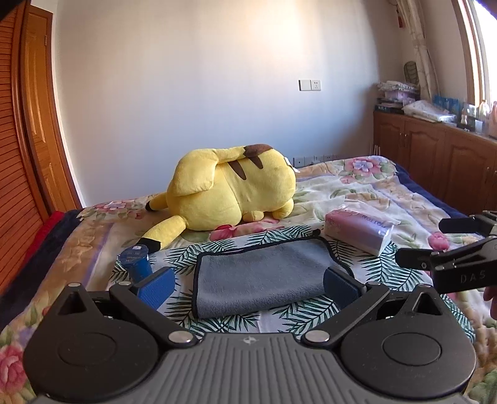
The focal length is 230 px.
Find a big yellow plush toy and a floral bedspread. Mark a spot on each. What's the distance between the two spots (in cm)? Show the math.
Big yellow plush toy: pixel (216, 187), depth: about 62.3 cm
Floral bedspread: pixel (109, 227), depth: about 67.7 cm
Gap in the image plane: about 40.1 cm
Depth gap = 67.7 - 62.3 = 5.4 cm
Straight-line distance = sqrt(gap in the image plane^2 + depth gap^2) = sqrt(40.1^2 + 5.4^2) = 40.5 cm
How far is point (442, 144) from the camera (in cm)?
99.8
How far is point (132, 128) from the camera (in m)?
1.408
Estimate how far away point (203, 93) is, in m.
1.399
